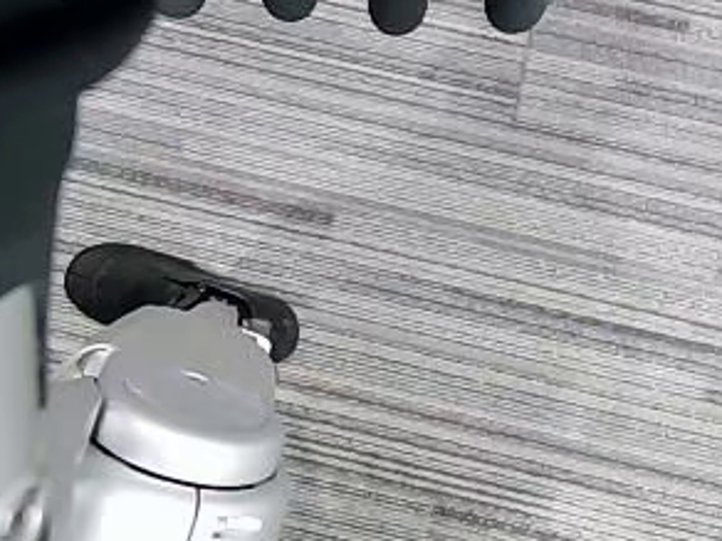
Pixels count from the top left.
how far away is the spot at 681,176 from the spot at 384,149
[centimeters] 24
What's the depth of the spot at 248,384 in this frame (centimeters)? 34
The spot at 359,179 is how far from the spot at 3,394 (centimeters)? 55
